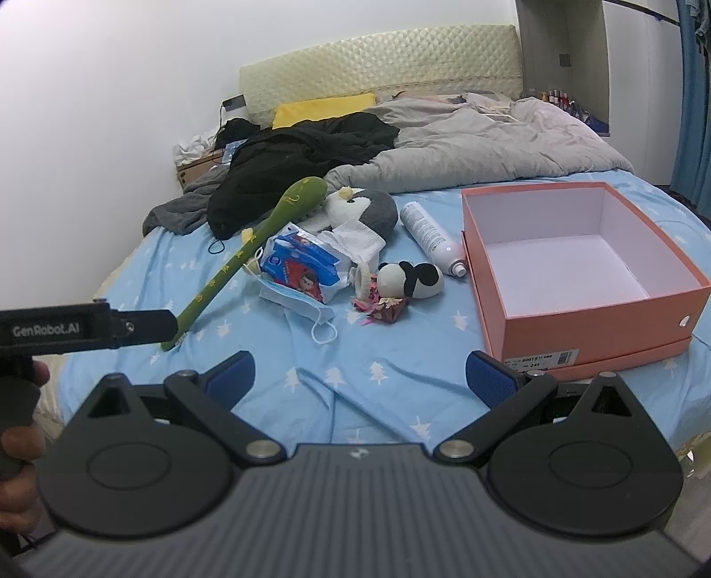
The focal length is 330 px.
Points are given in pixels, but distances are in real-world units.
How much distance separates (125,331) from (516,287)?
0.510 metres

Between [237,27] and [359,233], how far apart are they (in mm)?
2074

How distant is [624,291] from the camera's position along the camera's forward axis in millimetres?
414

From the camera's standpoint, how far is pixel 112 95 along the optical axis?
120.5 centimetres

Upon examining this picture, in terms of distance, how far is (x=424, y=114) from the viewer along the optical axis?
3.808 feet

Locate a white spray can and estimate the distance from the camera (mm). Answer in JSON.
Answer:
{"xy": [433, 238], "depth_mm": 569}

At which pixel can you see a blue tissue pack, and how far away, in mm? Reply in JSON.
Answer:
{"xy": [302, 266], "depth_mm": 558}

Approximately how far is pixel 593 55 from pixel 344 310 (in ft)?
6.851

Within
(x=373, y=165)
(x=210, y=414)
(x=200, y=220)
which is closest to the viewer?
(x=210, y=414)

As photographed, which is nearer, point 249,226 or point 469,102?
point 249,226

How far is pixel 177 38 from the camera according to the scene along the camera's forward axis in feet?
5.051

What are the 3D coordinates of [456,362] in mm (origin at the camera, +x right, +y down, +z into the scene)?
(123, 111, 402)

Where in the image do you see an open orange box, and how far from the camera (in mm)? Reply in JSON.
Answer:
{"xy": [590, 329], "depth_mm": 278}

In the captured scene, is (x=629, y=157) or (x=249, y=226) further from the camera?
(x=629, y=157)

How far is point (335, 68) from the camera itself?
1.758 metres

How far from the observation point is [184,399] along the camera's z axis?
7.0cm

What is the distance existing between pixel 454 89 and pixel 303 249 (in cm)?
176.8

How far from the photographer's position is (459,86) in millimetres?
1730

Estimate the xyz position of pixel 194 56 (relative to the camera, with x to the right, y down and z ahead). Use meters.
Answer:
(-1.169, -1.539, 1.717)

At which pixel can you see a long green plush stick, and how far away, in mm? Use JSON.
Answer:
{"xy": [249, 249], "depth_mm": 579}

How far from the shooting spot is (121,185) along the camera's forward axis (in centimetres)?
137.9

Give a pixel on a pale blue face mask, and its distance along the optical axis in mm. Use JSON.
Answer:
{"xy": [297, 304], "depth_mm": 529}

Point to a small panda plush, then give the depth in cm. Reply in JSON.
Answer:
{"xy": [411, 278], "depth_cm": 49.8}
